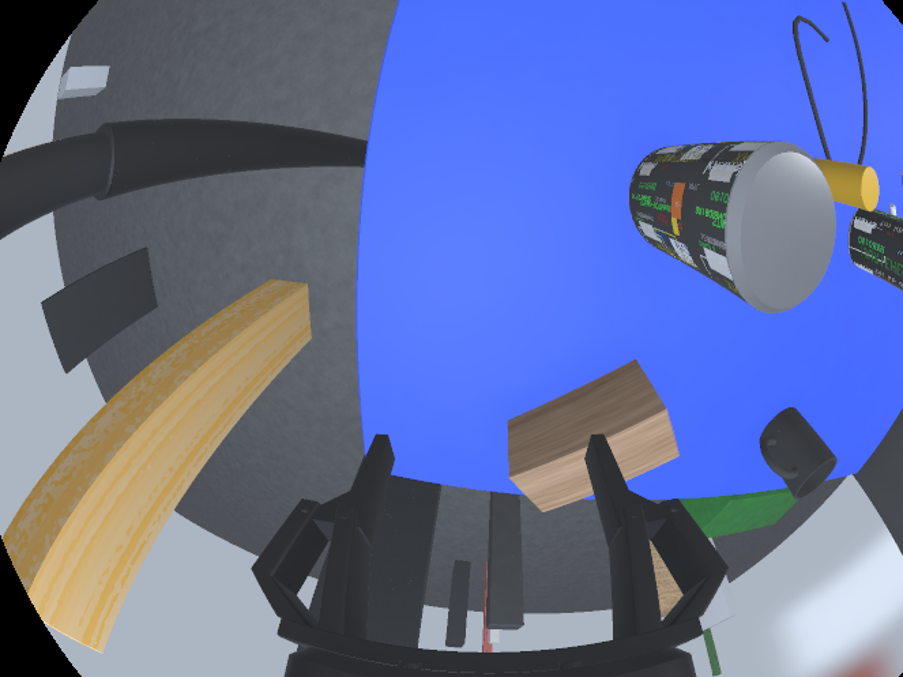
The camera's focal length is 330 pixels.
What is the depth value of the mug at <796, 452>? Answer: 22.7cm
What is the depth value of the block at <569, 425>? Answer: 22.5cm
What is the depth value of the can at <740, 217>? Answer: 8.4cm
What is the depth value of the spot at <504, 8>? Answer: 12.1cm
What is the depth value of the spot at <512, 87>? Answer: 15.1cm
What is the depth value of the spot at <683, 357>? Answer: 23.8cm
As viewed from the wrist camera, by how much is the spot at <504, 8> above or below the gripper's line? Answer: 21.6cm up
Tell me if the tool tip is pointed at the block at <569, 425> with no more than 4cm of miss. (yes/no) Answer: No
